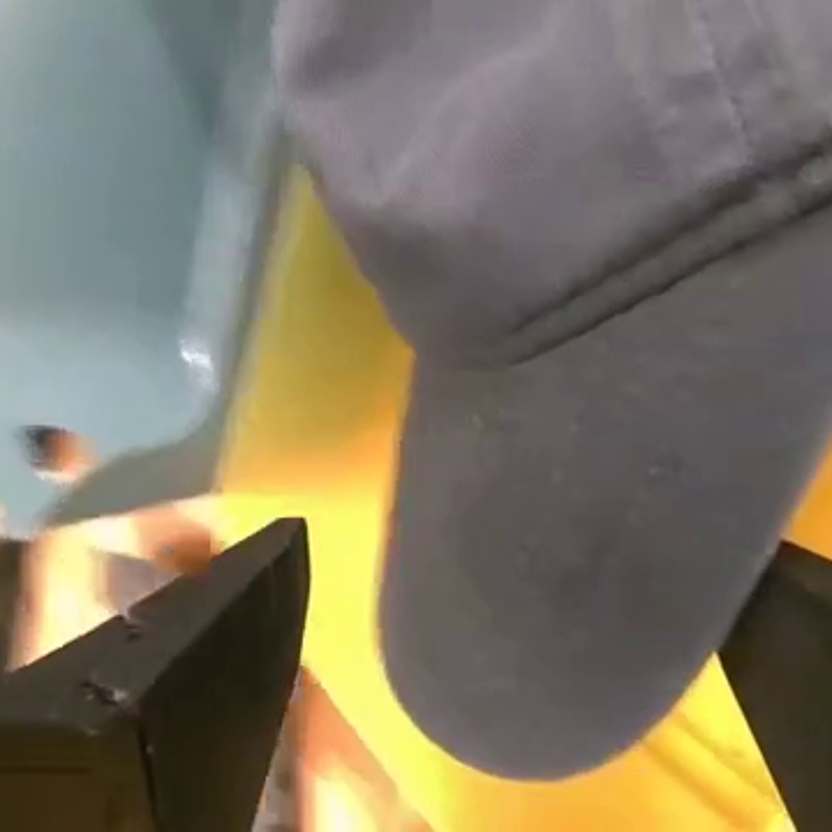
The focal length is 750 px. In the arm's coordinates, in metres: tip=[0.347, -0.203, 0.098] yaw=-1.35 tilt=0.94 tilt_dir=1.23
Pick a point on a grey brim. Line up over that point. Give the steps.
Grey brim: at (608, 461)
Spot straight below the gripper: (516, 544)
Gap right in the picture ≈ 0.019 m
Gap up in the picture ≈ 0.011 m
Picture right, in the arm's axes = (cos(yaw), sin(yaw)) = (cos(-1.35), sin(-1.35)) = (0.219, -0.976)
Picture up, in the arm's axes = (-sin(yaw), cos(yaw)) = (0.976, 0.219)
Move = gap right × picture right + gap up × picture up = 0.019 × (0.219, -0.976) + 0.011 × (0.976, 0.219) = (0.015, -0.016) m
Goal = tip + move = (0.347, -0.203) + (0.015, -0.016) = (0.362, -0.219) m
Distance to move = √(0.015² + (-0.016)²) = 0.022 m
Lined up before the move (within 0.02 m)? 0.022 ≥ 0.02, so no
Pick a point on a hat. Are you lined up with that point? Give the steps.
Hat: at (645, 183)
Spot straight below the gripper: (516, 544)
Gap right in the picture ≈ 0.030 m
Gap up in the picture ≈ 0.041 m
Picture right, in the arm's axes = (cos(yaw), sin(yaw)) = (cos(-1.35), sin(-1.35)) = (0.219, -0.976)
Picture up, in the arm's axes = (-sin(yaw), cos(yaw)) = (0.976, 0.219)
Move = gap right × picture right + gap up × picture up = 0.030 × (0.219, -0.976) + 0.041 × (0.976, 0.219) = (0.047, -0.020) m
Goal = tip + move = (0.347, -0.203) + (0.047, -0.020) = (0.394, -0.223) m
Distance to move = √(0.047² + (-0.020)²) = 0.051 m
Lined up (within 0.02 m)? 0.051 ≥ 0.02, so no
